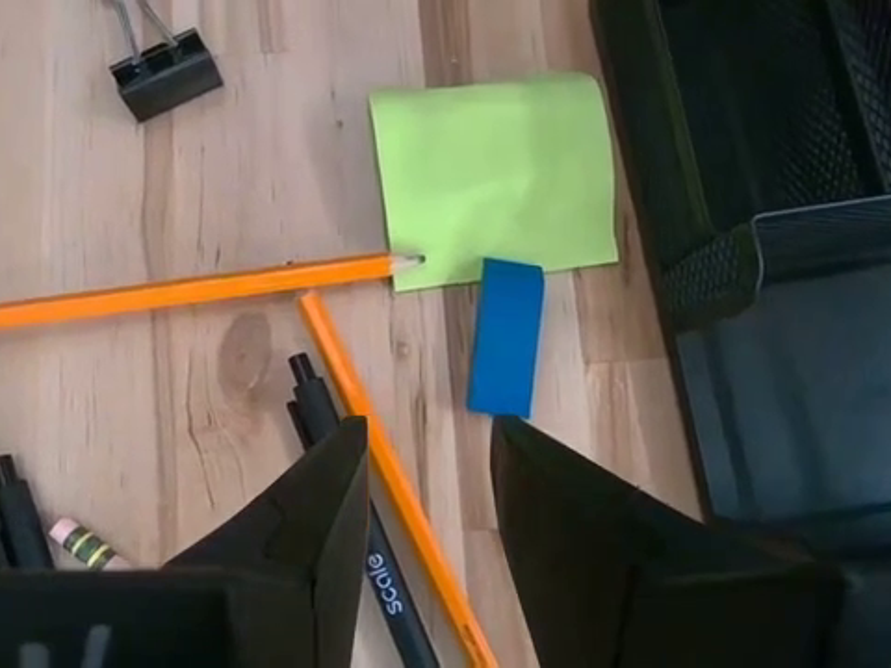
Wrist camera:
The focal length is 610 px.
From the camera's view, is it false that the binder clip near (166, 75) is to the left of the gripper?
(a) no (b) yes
(a)

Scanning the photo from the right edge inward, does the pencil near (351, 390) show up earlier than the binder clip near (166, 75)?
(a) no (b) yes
(b)

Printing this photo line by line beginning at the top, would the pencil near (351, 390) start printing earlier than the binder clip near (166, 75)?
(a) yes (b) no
(b)

